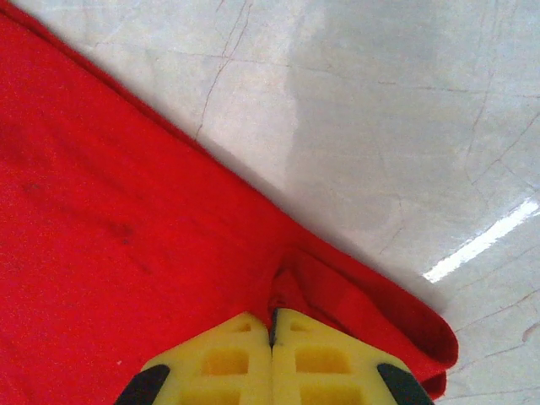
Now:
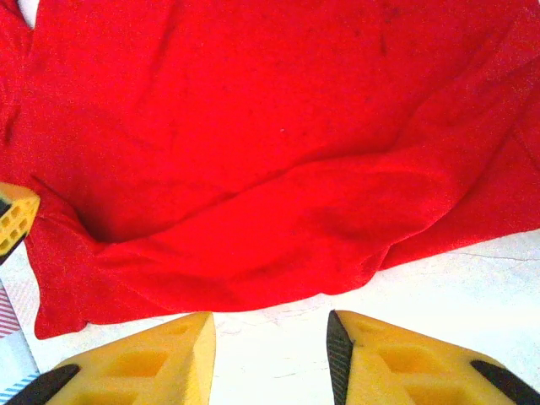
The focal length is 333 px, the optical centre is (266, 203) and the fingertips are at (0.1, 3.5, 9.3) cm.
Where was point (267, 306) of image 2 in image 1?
out of view
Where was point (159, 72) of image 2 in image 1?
out of view
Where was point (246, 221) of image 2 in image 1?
out of view
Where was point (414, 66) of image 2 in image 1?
[182, 278]
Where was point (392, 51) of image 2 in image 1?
[154, 269]
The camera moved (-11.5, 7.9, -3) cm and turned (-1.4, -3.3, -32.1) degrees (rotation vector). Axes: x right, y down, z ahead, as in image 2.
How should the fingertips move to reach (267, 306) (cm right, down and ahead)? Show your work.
Same point in image 1: out of view, so can't triangulate
Depth ≈ 25.3 cm
Right of the camera = (x - centre x) * depth / focal length = (267 - 266) * 25.3 / 333 = 0.1 cm
Down from the camera = (y - centre y) * depth / focal length = (306 - 203) * 25.3 / 333 = 7.8 cm
Offset = (right, down, depth) - fingertips = (0.1, 7.8, 25.3) - (0.1, 3.5, 9.3) = (0.0, 4.3, 16.0) cm
Between the fingers? no
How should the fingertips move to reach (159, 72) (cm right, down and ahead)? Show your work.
Same point in image 1: out of view, so can't triangulate
Depth ≈ 26.4 cm
Right of the camera ≈ -8.6 cm
Down from the camera ≈ -10.5 cm
Offset = (right, down, depth) - fingertips = (-8.6, -10.5, 26.4) - (0.1, 3.5, 9.3) = (-8.7, -14.0, 17.1) cm
Between the fingers? no
